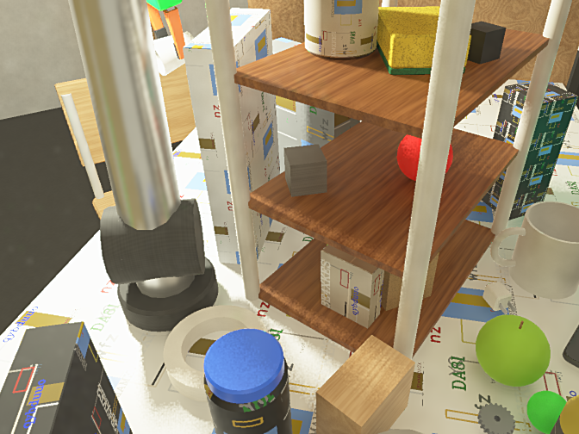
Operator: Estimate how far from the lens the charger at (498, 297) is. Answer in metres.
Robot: 0.562 m or so.
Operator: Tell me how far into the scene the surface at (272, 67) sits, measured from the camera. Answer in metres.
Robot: Close to 0.456 m.
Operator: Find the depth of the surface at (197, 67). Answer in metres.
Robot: 0.509 m or so.
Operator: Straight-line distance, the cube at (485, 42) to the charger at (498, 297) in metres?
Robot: I'd say 0.300 m.
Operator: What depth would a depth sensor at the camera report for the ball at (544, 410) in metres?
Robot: It's about 0.430 m away.
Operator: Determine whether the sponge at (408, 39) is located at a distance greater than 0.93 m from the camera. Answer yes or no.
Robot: no
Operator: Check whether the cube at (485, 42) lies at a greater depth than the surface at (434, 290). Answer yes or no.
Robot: no
